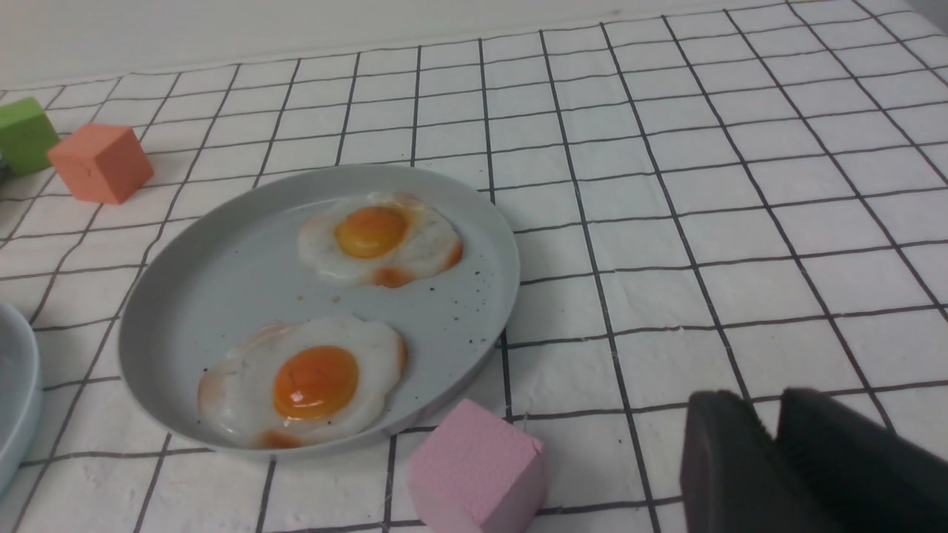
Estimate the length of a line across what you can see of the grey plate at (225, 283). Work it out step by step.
True size ≈ 18.3 cm
Edge pixels: (123, 379), (516, 248)
Size in pixels = √((516 − 123)² + (379 − 248)²) = 414 px
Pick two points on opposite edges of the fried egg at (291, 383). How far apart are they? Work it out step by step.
True size ≈ 8.9 cm
Edge pixels: (197, 396), (401, 370)
Size in pixels = √((401 − 197)² + (396 − 370)²) = 206 px
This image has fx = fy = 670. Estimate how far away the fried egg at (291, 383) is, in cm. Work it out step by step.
Depth = focal length × true size ÷ size in pixels = 670 × 8.9 ÷ 206 = 28.9 cm
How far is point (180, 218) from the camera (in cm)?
40.1
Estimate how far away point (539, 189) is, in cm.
38.2
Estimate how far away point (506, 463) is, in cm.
21.1
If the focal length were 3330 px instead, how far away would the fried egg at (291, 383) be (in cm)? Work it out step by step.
Depth = focal length × true size ÷ size in pixels = 3330 × 8.9 ÷ 206 = 143.9 cm
